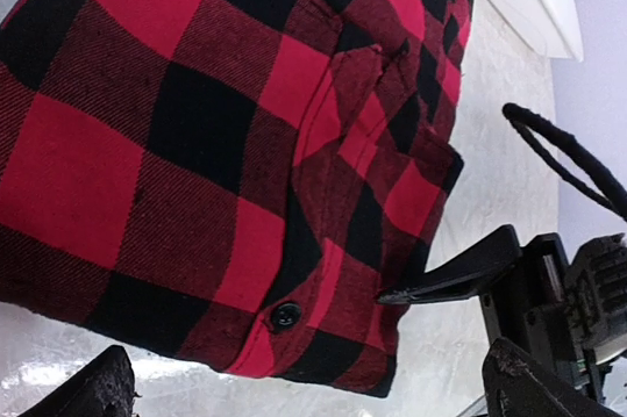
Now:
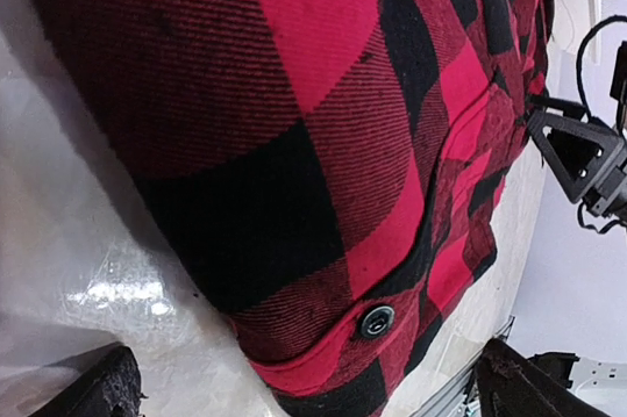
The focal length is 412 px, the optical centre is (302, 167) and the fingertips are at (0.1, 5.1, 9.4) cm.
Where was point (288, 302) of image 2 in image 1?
[200, 337]
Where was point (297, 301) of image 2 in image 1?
[206, 334]
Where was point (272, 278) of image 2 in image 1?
[174, 334]
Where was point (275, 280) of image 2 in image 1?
[177, 334]
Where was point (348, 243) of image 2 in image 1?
[208, 295]
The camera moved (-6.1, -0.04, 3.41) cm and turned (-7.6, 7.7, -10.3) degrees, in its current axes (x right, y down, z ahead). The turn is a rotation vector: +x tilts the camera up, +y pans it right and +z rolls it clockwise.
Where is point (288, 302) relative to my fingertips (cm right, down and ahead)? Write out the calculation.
Same point in image 1: (200, 337)
Lens distortion: too large to triangulate
Depth ~ 9.2 cm
Right of the camera ~ -0.3 cm
Down from the camera ~ 3.2 cm
Offset = (right, down, depth) - fingertips = (-0.3, 3.2, 9.2) - (0.1, 5.1, 9.4) = (-0.4, -1.9, -0.2) cm
Between the fingers? no
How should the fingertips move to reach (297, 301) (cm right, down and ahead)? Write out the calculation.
Same point in image 1: (206, 334)
Lens distortion: too large to triangulate
Depth ~ 9.3 cm
Right of the camera ~ -0.1 cm
Down from the camera ~ 3.2 cm
Offset = (right, down, depth) - fingertips = (-0.1, 3.2, 9.3) - (0.1, 5.1, 9.4) = (-0.2, -1.9, -0.1) cm
Between the fingers? maybe
